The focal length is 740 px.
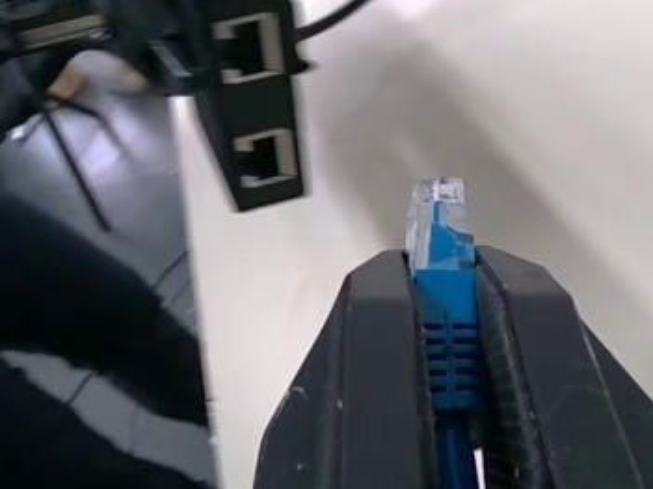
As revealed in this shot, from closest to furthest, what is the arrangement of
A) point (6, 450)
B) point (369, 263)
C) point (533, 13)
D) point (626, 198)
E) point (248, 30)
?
1. point (369, 263)
2. point (248, 30)
3. point (626, 198)
4. point (533, 13)
5. point (6, 450)

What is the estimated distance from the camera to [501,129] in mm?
256

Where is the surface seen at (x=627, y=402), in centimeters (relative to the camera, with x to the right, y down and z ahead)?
(2.8, 1.4, 6.7)

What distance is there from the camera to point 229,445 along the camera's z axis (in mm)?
249

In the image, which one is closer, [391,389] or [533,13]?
[391,389]

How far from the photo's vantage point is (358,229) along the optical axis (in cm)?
26.6

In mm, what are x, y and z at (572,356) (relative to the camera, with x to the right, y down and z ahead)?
(23, 11, 70)

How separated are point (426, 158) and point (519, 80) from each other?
0.147 feet

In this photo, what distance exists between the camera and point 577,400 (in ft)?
0.21

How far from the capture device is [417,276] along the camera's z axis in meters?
0.09

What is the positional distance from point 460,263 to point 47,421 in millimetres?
689

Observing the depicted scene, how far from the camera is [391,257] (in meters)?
0.09

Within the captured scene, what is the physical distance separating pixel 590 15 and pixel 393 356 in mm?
233

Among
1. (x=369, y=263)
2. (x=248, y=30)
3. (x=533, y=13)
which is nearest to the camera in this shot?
(x=369, y=263)

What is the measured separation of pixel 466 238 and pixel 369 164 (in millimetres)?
191

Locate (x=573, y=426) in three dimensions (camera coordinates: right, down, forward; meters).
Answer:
(0.021, 0.016, 0.063)

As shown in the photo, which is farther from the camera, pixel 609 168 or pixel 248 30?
pixel 609 168

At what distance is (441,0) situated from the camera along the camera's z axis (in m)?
0.31

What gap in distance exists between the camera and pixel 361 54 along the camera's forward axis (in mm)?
324

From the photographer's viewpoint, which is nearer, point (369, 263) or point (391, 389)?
point (391, 389)

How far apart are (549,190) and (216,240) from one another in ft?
0.47

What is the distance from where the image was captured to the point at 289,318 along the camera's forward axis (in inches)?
10.34

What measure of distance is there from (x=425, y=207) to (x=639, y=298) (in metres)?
0.12
